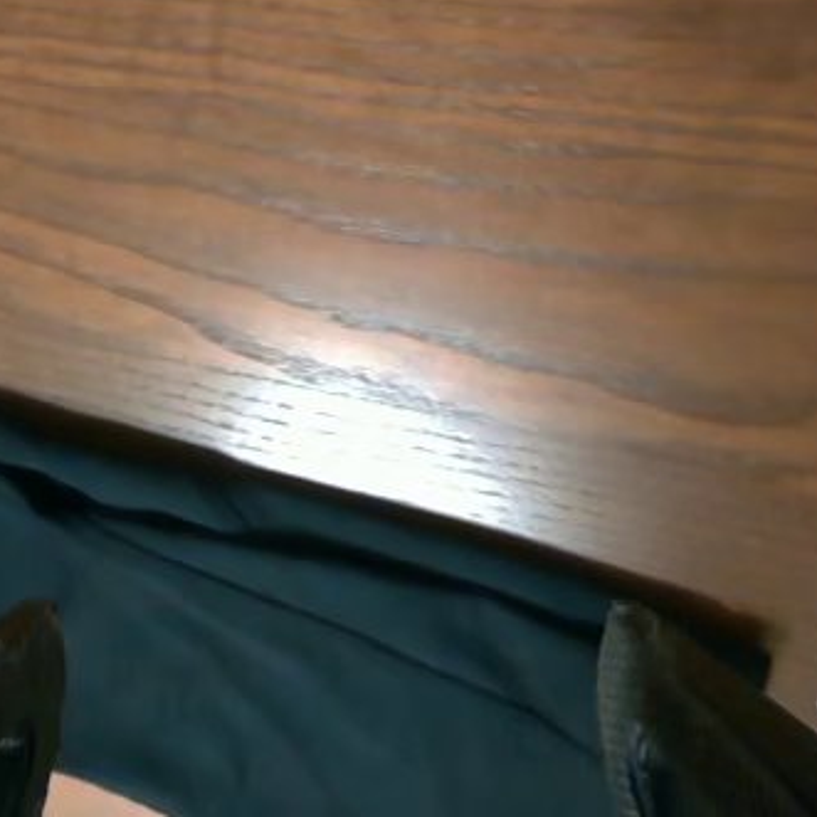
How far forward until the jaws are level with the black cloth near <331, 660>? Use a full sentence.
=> To be level with the black cloth near <331, 660>, the gripper must still advance 12.9cm.
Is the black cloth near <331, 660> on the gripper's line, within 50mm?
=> Nope.
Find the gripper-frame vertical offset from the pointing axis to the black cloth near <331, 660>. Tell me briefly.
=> Move the gripper 12.6cm down.
